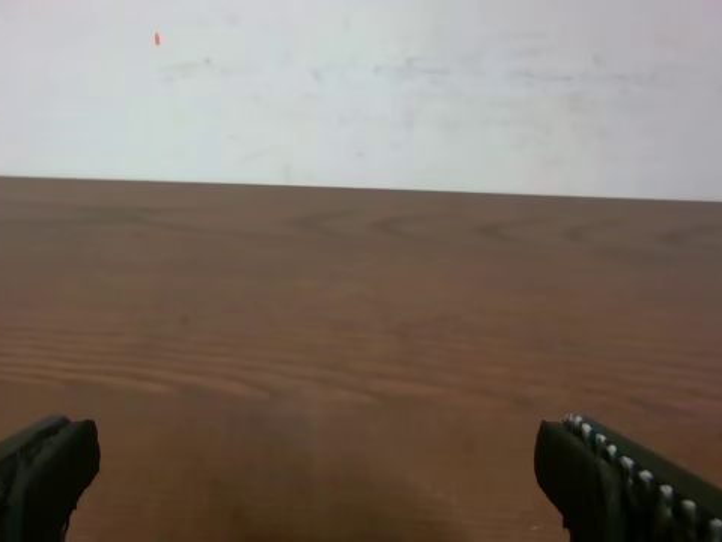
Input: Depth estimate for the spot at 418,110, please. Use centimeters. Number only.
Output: 56.9
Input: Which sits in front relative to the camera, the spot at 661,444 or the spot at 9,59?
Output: spot at 661,444
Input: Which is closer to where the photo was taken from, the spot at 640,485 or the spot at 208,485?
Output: spot at 640,485
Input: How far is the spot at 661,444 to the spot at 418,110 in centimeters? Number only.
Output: 40.5
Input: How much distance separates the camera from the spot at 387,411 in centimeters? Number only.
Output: 31.8
